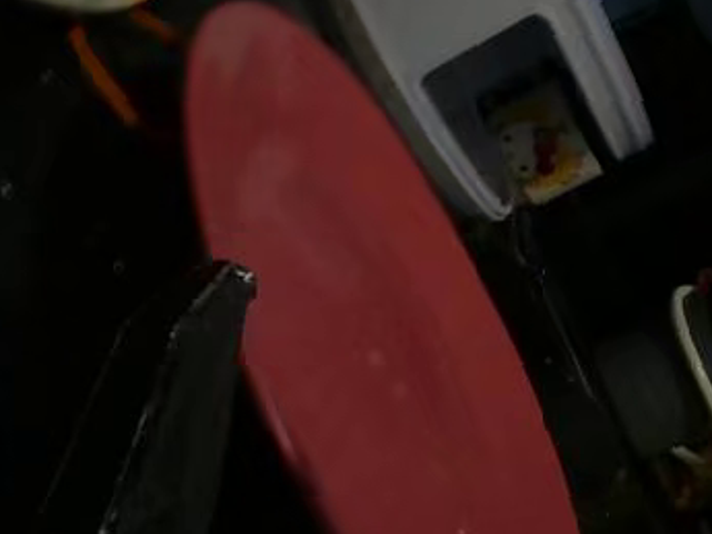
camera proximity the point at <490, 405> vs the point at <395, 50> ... point at <490, 405>
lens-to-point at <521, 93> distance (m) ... 0.647
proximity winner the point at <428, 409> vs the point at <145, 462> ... point at <145, 462>
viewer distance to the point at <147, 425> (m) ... 0.076
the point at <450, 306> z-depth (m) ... 0.340
